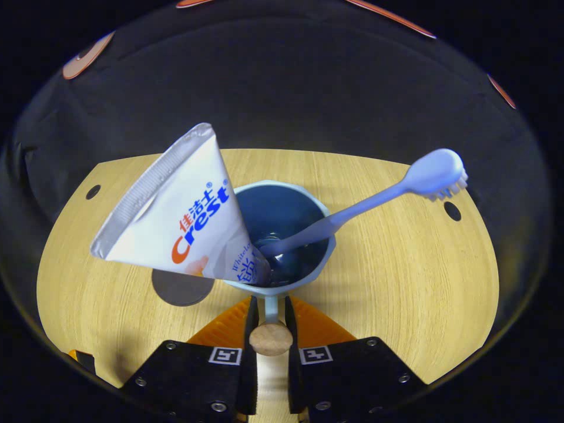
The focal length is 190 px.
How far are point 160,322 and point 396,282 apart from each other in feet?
0.986

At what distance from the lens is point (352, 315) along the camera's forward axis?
0.174 meters

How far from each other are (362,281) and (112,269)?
1.174 ft

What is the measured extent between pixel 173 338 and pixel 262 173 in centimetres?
31.9

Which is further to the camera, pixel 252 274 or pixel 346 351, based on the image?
pixel 252 274

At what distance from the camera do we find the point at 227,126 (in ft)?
1.039

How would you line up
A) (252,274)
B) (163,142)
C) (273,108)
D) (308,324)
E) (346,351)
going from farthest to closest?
(163,142)
(273,108)
(252,274)
(308,324)
(346,351)

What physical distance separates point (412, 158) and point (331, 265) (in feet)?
1.084

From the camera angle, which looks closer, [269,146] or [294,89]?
[294,89]

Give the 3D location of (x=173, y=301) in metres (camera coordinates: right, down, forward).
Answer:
(-0.129, 0.123, 0.177)

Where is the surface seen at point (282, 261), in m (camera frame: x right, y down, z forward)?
(0.002, 0.065, 0.209)

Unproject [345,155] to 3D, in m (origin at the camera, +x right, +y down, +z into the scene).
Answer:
(0.136, -0.134, 0.369)

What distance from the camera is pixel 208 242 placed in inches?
3.02

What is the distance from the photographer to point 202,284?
196 millimetres

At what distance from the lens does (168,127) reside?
0.998ft

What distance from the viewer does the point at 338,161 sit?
0.354 meters

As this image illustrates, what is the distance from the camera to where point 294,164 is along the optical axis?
13.63 inches

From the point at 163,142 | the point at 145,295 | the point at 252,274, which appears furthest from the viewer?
the point at 163,142

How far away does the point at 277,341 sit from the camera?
0.275 ft

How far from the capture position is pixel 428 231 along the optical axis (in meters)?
0.248

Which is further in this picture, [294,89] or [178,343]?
[294,89]

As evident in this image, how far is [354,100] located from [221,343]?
13.97 inches

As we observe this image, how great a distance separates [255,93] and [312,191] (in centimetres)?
20.4
